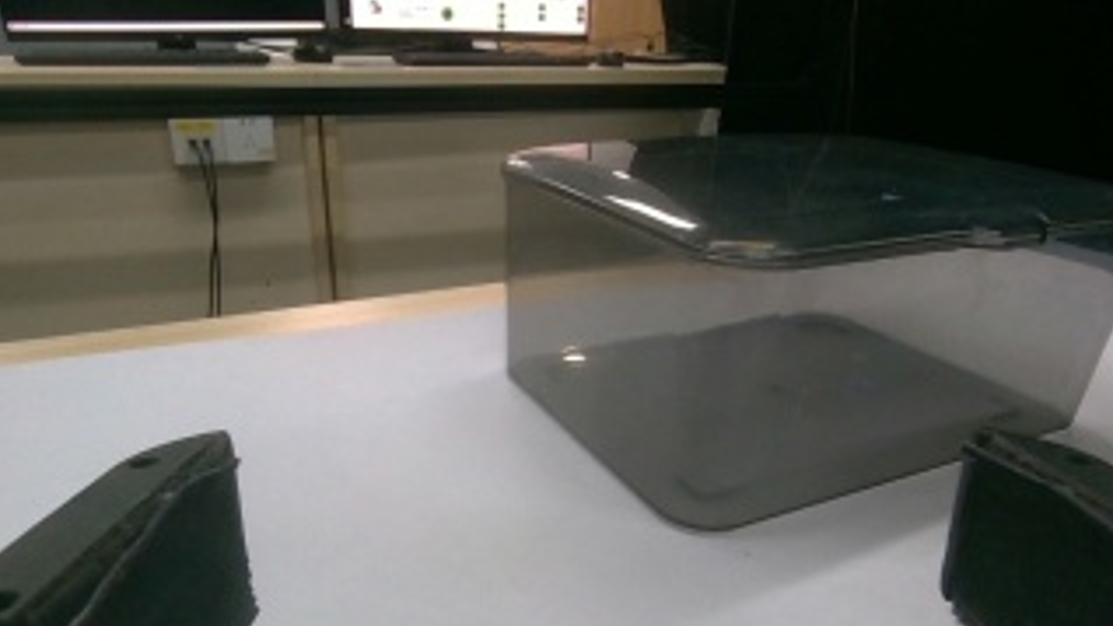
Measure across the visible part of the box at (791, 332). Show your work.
Real size: about 25.2 cm
Endpoints: (509, 332), (1107, 332)
Size in pixels = 1107 - 509 = 598 px
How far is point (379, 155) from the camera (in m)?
1.491
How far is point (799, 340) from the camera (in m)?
0.239
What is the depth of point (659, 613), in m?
0.231
